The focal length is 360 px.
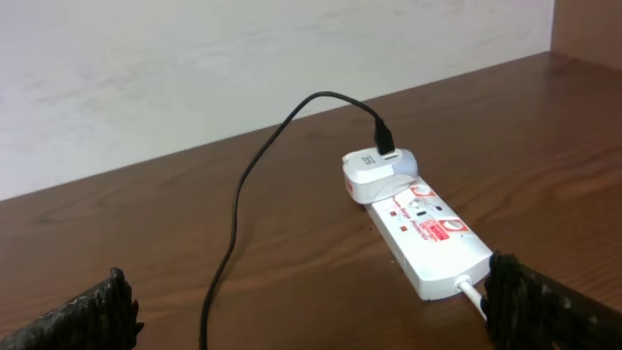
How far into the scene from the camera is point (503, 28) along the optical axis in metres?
0.628

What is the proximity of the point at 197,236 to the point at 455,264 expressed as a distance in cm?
26.7

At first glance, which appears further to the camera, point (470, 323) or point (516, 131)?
point (516, 131)

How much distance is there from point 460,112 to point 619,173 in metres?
0.209

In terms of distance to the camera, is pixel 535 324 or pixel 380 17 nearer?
pixel 535 324

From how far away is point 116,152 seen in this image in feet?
1.932

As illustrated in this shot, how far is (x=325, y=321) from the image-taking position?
0.277 m

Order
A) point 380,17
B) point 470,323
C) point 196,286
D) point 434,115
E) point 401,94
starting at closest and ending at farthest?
point 470,323 → point 196,286 → point 434,115 → point 380,17 → point 401,94

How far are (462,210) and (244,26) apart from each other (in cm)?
40.4

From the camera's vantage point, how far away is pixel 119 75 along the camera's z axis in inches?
20.93

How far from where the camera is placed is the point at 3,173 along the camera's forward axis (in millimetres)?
567

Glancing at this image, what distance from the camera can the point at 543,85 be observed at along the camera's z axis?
542 millimetres

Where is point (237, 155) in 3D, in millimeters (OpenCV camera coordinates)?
(-113, -29, 545)

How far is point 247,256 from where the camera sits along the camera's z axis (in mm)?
354

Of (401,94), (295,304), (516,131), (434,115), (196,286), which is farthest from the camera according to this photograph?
(401,94)

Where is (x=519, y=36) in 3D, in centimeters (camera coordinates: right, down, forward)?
(37.1, -24.6, 64.1)

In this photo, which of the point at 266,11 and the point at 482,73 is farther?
the point at 482,73

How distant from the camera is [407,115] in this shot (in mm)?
550

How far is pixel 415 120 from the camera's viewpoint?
53.0cm

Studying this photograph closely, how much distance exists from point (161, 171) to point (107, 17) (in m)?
0.233

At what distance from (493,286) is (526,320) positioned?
14mm

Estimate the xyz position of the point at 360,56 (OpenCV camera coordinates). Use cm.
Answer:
(8.3, -19.8, 59.9)

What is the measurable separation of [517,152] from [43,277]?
0.557 metres
